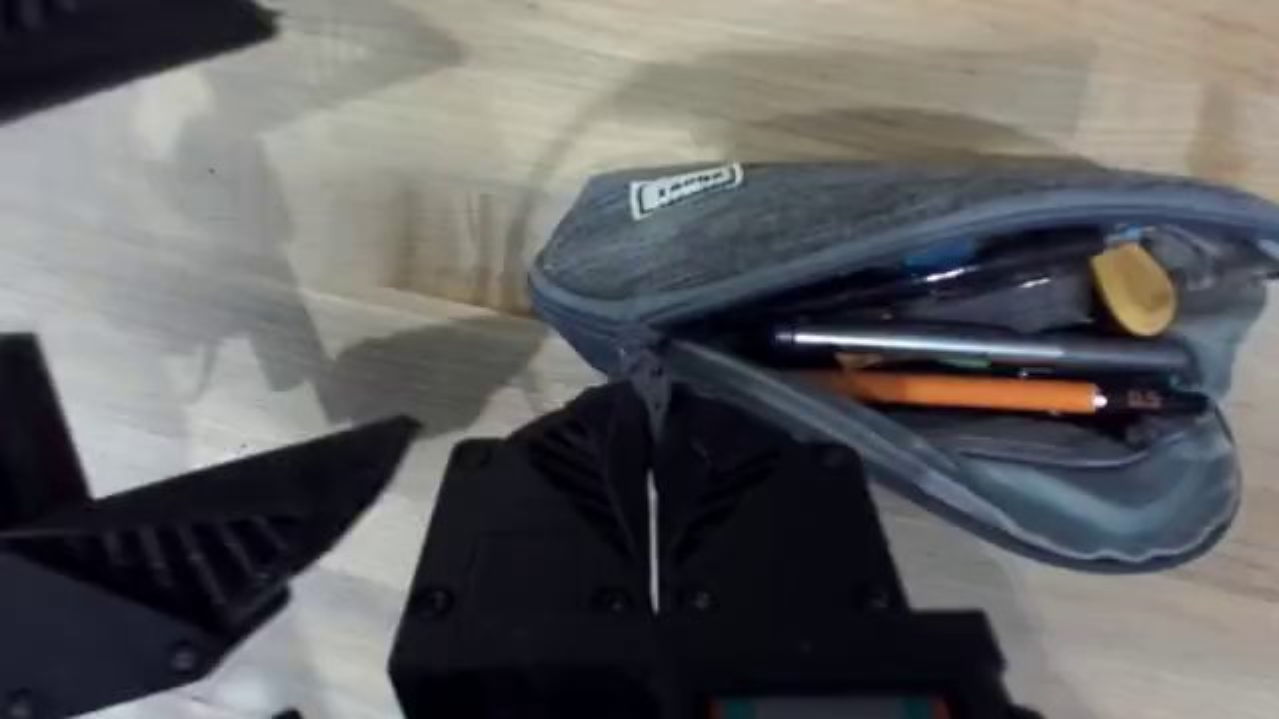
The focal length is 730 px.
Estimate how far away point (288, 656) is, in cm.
34.9
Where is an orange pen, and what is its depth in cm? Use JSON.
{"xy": [982, 392], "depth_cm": 24.6}
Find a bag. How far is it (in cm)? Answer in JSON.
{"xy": [840, 220], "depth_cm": 18.9}
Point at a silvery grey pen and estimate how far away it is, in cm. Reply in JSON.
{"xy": [940, 344], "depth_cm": 24.0}
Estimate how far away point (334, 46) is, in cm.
28.1
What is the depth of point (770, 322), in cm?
23.6
